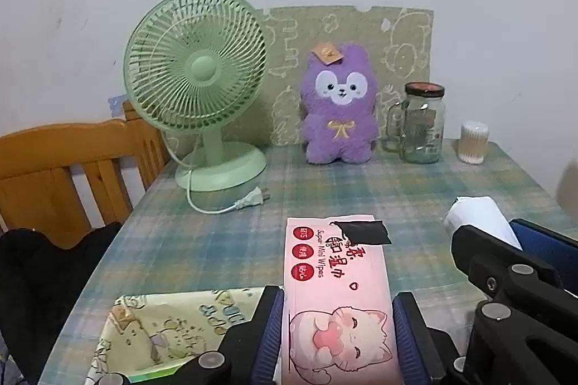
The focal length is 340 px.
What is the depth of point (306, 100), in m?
0.60
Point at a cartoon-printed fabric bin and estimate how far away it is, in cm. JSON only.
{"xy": [154, 330], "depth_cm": 22.9}
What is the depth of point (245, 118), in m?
0.67
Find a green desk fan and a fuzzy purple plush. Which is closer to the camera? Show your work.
Green desk fan: pixel (197, 53), depth: about 39.7 cm
Fuzzy purple plush: pixel (339, 91), depth: about 57.3 cm
Comparison: 39.7 < 57.3
Closer: green desk fan
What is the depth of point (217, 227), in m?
0.46
